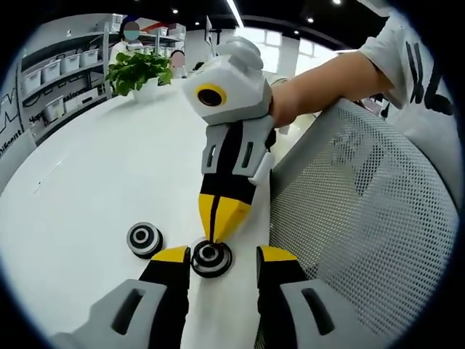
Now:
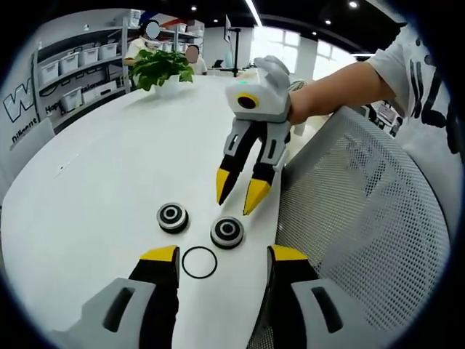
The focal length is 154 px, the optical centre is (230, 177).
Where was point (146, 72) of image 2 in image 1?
[123, 76]
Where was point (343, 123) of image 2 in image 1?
[339, 118]
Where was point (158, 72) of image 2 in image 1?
[136, 75]
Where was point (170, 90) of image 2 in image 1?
[148, 94]
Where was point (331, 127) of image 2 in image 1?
[325, 123]
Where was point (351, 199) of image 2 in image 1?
[355, 206]
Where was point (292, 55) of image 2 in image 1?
[274, 55]
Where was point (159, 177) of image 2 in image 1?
[131, 191]
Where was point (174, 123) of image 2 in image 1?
[150, 129]
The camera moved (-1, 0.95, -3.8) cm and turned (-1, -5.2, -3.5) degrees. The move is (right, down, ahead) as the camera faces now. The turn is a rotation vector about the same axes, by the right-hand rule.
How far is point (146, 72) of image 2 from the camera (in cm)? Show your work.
Same point in image 1: (123, 76)
Lens distortion: too large to triangulate
Depth by eye ≈ 55.2 cm
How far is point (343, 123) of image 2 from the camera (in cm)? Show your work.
Same point in image 1: (339, 118)
Lens distortion: too large to triangulate
Depth by eye ≈ 19.8 cm
